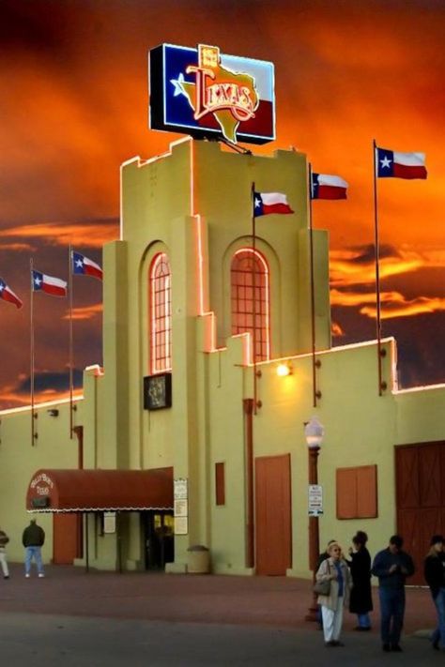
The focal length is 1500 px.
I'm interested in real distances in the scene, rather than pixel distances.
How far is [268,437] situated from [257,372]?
1.97 m

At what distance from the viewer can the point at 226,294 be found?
49.1 meters

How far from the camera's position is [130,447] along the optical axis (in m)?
51.3

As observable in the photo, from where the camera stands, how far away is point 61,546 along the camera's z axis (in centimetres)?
5522

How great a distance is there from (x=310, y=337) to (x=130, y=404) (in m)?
6.55

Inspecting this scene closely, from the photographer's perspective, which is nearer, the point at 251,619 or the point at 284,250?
the point at 251,619

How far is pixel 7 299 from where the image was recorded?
55625 millimetres

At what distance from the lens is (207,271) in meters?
48.4

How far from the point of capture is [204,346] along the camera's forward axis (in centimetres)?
4741

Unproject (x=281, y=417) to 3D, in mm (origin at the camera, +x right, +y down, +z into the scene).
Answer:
(1716, 2471, 43938)

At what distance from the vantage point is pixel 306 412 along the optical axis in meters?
42.8

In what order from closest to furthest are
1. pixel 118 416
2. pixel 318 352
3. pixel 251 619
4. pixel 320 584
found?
pixel 320 584 → pixel 251 619 → pixel 318 352 → pixel 118 416

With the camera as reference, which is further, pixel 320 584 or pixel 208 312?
pixel 208 312

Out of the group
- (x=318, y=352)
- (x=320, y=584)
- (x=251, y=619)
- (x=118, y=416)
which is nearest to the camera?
(x=320, y=584)

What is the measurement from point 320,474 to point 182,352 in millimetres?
7731

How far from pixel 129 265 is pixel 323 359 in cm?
1163

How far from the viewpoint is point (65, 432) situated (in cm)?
5566

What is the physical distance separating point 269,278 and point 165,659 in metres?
30.0

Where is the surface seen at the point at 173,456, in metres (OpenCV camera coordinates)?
(-1.59, 3.96, 48.44)

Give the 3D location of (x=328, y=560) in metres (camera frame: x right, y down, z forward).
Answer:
(1.66, 3.58, 23.67)

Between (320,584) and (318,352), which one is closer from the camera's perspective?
(320,584)

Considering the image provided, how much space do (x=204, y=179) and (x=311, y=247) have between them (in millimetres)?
4693

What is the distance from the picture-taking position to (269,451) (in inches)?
1747
